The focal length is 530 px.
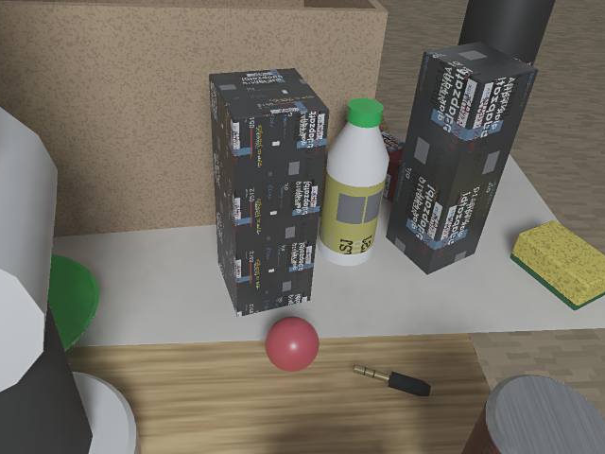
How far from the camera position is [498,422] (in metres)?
0.265

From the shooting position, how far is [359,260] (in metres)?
0.529

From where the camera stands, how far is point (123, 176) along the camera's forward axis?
20.07 inches

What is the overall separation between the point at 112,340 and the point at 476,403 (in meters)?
0.296

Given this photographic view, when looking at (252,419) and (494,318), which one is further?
(494,318)

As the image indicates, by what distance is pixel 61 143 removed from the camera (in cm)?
47.7

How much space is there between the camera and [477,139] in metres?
0.438

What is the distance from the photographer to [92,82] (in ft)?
1.475

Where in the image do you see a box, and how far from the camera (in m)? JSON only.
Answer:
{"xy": [267, 184], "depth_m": 0.391}

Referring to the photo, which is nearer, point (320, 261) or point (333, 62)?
point (333, 62)

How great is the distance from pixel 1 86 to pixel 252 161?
22.4 cm

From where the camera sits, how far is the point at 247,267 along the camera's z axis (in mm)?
435

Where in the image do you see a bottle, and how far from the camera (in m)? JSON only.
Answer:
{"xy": [354, 185], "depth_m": 0.470}

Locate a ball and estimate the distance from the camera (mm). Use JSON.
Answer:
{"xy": [292, 343], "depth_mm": 402}

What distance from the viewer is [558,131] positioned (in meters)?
2.616

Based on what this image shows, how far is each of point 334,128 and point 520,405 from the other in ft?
1.062

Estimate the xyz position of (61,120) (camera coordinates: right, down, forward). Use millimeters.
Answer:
(-204, -90, 465)

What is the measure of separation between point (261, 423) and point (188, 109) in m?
0.272

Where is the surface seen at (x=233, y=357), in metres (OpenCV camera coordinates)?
(-0.055, 0.106, 0.436)

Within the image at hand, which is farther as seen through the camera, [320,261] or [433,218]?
[320,261]
